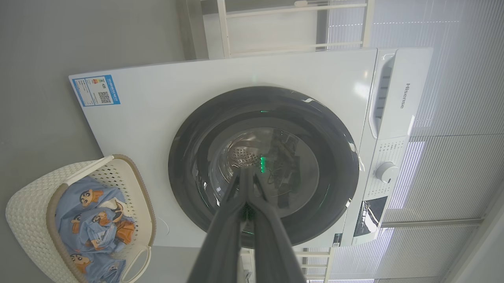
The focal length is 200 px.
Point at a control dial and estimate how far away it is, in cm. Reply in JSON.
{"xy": [387, 171], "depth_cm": 46.1}
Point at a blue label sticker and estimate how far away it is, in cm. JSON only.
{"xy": [95, 87], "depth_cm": 43.3}
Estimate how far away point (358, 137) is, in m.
0.442
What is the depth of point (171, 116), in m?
0.448
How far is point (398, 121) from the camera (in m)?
0.420
